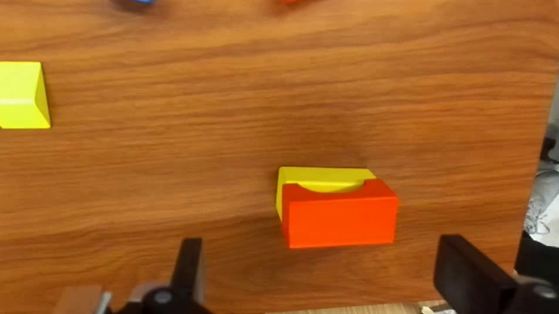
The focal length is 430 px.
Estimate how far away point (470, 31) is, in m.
0.267
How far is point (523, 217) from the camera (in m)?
0.324
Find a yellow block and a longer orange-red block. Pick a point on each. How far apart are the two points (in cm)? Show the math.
Yellow block: at (12, 95), depth ≈ 24.2 cm
Longer orange-red block: at (346, 219), depth ≈ 25.2 cm
Offset in the image plane ≈ 20.2 cm
Depth offset = 25.2 - 24.2 = 1.0 cm
Total distance = sqrt(offset in the image plane^2 + depth offset^2) = sqrt(20.2^2 + 1.0^2) = 20.2 cm
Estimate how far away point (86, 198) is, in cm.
29.2
